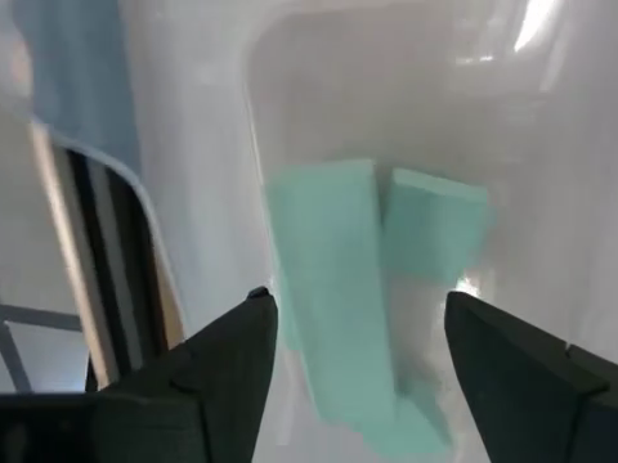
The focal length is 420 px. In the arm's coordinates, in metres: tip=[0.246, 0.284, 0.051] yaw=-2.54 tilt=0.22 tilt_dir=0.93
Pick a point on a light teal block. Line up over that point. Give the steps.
Light teal block: pixel (438, 216)
Going straight down, the gripper lands at: (374, 260)
Gap right in the image ≈ 0.018 m
Gap up in the image ≈ 0.013 m
Image right, in the arm's axes = (cos(yaw), sin(yaw)) = (cos(-2.54), sin(-2.54)) = (-0.824, -0.566)
Image up, in the arm's axes = (-sin(yaw), cos(yaw)) = (0.566, -0.824)
Move = gap right × image right + gap up × image up = 0.018 × (-0.824, -0.566) + 0.013 × (0.566, -0.824) = (-0.007, -0.021) m
New position = tip + move = (0.246, 0.284) + (-0.007, -0.021) = (0.239, 0.263) m
Distance to move = √((-0.007)² + (-0.021)²) = 0.022 m
Lined up before the move (within 0.02 m)? 0.022 ≥ 0.02, so no
